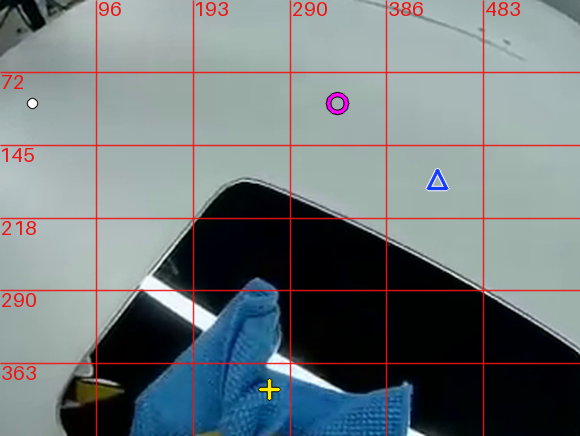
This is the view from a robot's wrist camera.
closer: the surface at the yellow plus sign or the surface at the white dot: The surface at the yellow plus sign.
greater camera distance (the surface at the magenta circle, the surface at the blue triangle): The surface at the magenta circle.
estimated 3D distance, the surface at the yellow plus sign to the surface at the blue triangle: 16.2 cm.
